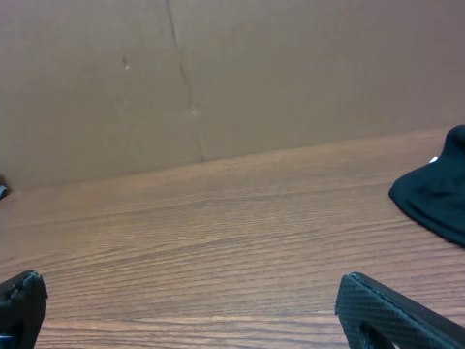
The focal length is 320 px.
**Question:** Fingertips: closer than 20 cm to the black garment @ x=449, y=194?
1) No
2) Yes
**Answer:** 1)

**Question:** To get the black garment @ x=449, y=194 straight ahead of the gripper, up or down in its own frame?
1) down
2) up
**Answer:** 1)

